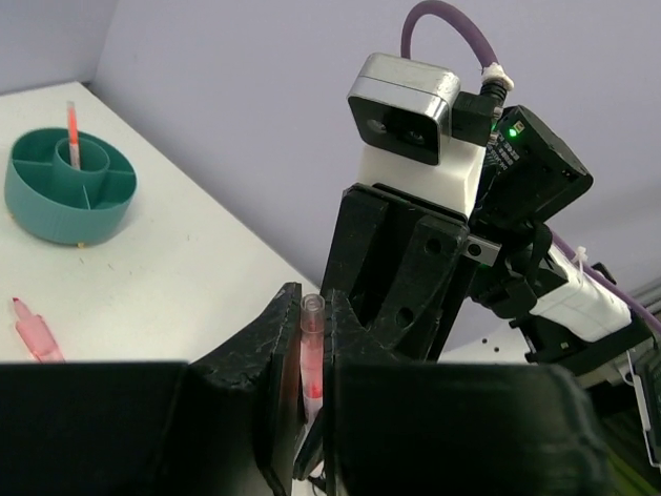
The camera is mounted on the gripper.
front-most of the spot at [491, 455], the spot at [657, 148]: the spot at [491, 455]
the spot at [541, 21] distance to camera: 55 centimetres
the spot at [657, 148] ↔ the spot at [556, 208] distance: 47 centimetres
